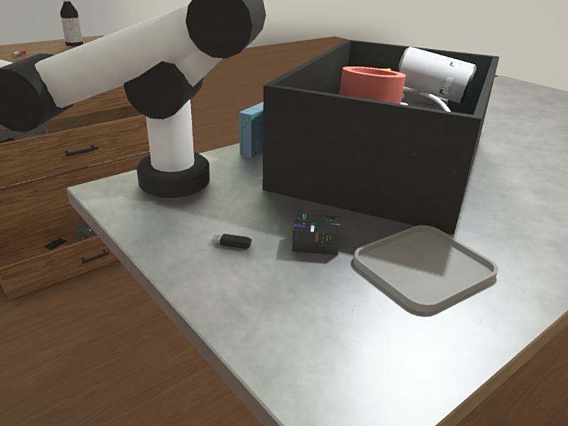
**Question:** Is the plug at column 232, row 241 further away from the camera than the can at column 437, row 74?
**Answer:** no

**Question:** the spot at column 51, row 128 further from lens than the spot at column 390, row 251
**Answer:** yes

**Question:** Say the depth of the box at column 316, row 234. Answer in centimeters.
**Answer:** 63.4 cm

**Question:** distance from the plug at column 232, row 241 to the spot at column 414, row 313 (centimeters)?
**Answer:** 24.6 cm

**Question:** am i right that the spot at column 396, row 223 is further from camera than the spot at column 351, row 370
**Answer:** yes

